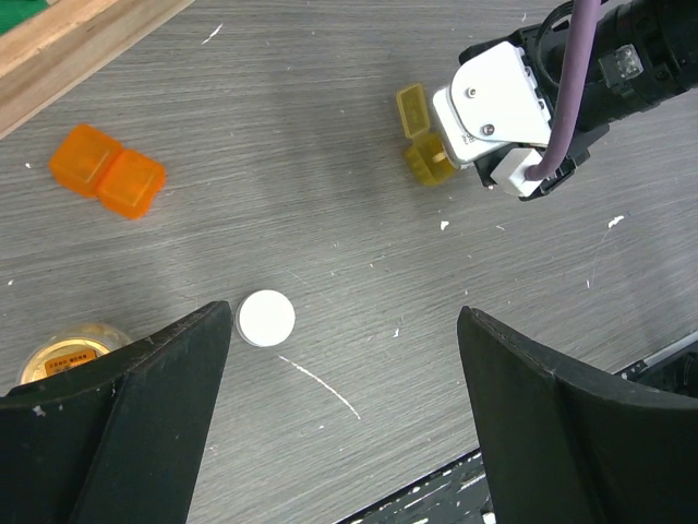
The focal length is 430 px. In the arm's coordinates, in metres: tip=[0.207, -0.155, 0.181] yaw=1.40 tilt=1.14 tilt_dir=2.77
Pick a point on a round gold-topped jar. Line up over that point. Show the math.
Round gold-topped jar: at (67, 355)
Spot straight below the gripper: (253, 332)
Gap right in the picture ~ -0.094 m
Gap up in the picture ~ -0.016 m
Picture right, in the arm's axes = (cos(yaw), sin(yaw)) = (cos(1.40), sin(1.40)) = (0.170, 0.985)
Picture up, in the arm's axes = (-sin(yaw), cos(yaw)) = (-0.985, 0.170)
Move = gap right * picture right + gap up * picture up = -0.094 * (0.170, 0.985) + (-0.016) * (-0.985, 0.170) = (0.000, -0.095) m
Goal = tip + move = (0.207, -0.155) + (0.000, -0.095) = (0.207, -0.250) m
Length of the move = sqrt(0.000**2 + (-0.095)**2) = 0.095 m
Lined up before moving (within 0.02 m)? 0.095 >= 0.02, so no
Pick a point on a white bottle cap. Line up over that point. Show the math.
White bottle cap: at (265, 318)
Spot straight below the gripper: (253, 332)
Gap right in the picture ~ 0.008 m
Gap up in the picture ~ 0.010 m
Picture right, in the arm's axes = (cos(yaw), sin(yaw)) = (cos(1.40), sin(1.40)) = (0.170, 0.985)
Picture up, in the arm's axes = (-sin(yaw), cos(yaw)) = (-0.985, 0.170)
Move = gap right * picture right + gap up * picture up = 0.008 * (0.170, 0.985) + 0.010 * (-0.985, 0.170) = (-0.008, 0.010) m
Goal = tip + move = (0.207, -0.155) + (-0.008, 0.010) = (0.199, -0.145) m
Length of the move = sqrt((-0.008)**2 + 0.010**2) = 0.013 m
Lined up before moving (within 0.02 m)? 0.013 < 0.02, so yes
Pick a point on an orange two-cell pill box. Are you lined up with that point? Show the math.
Orange two-cell pill box: at (107, 175)
Spot straight below the gripper: (253, 332)
Gap right in the picture ~ -0.097 m
Gap up in the picture ~ 0.091 m
Picture right, in the arm's axes = (cos(yaw), sin(yaw)) = (cos(1.40), sin(1.40)) = (0.170, 0.985)
Picture up, in the arm's axes = (-sin(yaw), cos(yaw)) = (-0.985, 0.170)
Move = gap right * picture right + gap up * picture up = -0.097 * (0.170, 0.985) + 0.091 * (-0.985, 0.170) = (-0.106, -0.080) m
Goal = tip + move = (0.207, -0.155) + (-0.106, -0.080) = (0.101, -0.235) m
Length of the move = sqrt((-0.106)**2 + (-0.080)**2) = 0.133 m
Lined up (within 0.02 m)? 0.133 >= 0.02, so no
